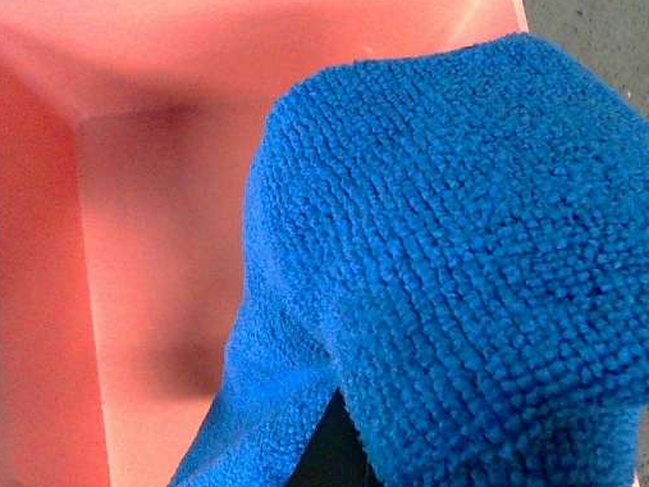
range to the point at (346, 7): 242 millimeters
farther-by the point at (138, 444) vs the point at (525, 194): 211 millimeters
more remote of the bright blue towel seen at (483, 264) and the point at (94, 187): the point at (94, 187)
